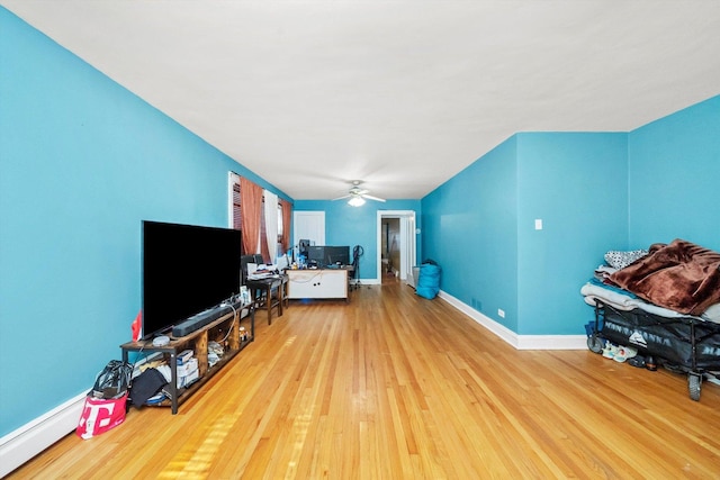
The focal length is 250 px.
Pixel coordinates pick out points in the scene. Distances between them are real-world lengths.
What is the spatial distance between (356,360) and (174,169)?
2.75 metres

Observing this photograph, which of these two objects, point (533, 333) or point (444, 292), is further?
point (444, 292)

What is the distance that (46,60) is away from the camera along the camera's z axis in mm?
1509

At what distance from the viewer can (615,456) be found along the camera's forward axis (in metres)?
1.43

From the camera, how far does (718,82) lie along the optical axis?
1992 millimetres

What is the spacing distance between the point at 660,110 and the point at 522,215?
151 centimetres

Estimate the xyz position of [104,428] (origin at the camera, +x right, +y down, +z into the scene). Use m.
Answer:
(-1.68, 1.24, 1.62)

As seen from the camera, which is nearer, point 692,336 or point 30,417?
point 30,417

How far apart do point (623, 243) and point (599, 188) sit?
71cm

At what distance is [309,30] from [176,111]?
174cm

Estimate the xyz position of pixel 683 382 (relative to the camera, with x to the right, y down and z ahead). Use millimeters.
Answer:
(2837, 1253, 2166)

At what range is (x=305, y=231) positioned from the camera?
712cm

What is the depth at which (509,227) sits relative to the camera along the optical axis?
10.1ft

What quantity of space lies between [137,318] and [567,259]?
14.2 ft

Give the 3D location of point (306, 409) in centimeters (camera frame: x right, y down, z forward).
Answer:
(-40, 126, 183)

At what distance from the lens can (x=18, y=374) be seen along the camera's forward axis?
1370 millimetres

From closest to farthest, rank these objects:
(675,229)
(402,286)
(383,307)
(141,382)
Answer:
1. (141,382)
2. (675,229)
3. (383,307)
4. (402,286)

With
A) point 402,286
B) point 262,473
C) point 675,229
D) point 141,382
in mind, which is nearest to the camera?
point 262,473

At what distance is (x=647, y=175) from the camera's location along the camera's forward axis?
8.94 ft

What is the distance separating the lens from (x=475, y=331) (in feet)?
11.4

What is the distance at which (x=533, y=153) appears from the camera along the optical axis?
2.92 metres

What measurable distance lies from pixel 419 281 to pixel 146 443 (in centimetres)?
498

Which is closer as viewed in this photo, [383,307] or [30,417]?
[30,417]
